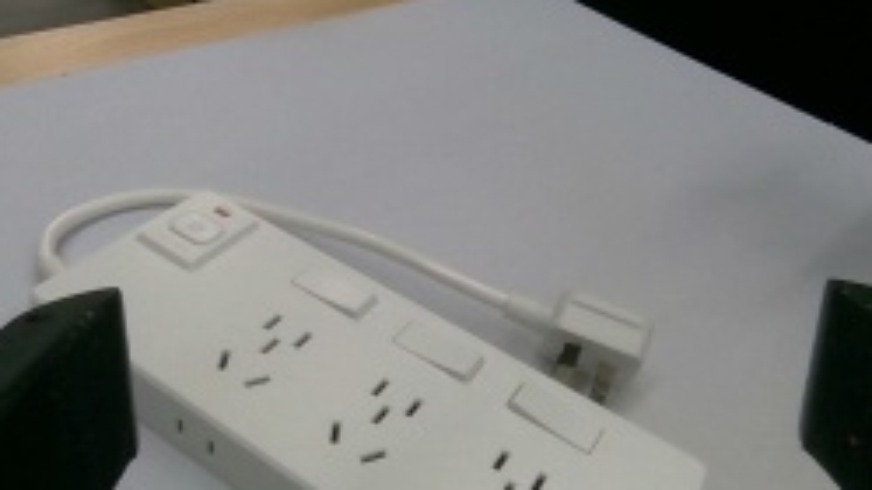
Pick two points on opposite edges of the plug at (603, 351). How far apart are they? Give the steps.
Actual size: about 3.3 cm
Opposite edges: (551, 325), (635, 367)
Apparent size = sqrt((635 - 551)^2 + (367 - 325)^2) = 94 px
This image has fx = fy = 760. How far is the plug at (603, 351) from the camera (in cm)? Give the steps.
Depth = focal length * actual size / apparent size = 760 * 3.3 / 94 = 26.7 cm
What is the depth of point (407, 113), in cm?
43.0
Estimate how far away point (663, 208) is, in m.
0.39
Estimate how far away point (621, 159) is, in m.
0.43
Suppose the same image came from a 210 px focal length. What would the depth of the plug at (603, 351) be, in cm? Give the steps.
Depth = focal length * actual size / apparent size = 210 * 3.3 / 94 = 7.4 cm
